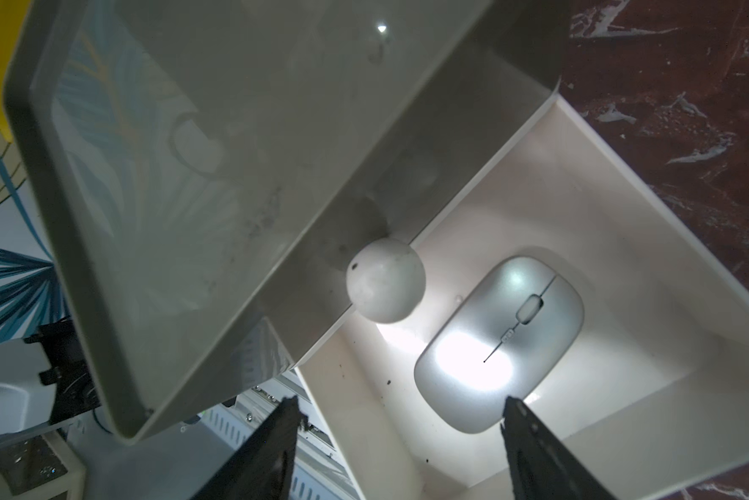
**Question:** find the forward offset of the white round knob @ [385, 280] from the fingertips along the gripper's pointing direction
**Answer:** Close to 0.013 m.

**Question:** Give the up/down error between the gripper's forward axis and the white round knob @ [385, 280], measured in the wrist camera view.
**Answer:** It's 0.040 m up.

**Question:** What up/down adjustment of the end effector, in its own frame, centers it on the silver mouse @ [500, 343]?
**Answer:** Go 0.039 m down.

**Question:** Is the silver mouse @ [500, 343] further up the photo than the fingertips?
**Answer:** Yes.

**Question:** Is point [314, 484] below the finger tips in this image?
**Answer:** Yes.

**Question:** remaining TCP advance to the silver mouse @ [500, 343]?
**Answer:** That'd be 0.072 m.

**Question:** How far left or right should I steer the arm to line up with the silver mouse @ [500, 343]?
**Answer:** I'd say 0.061 m right.

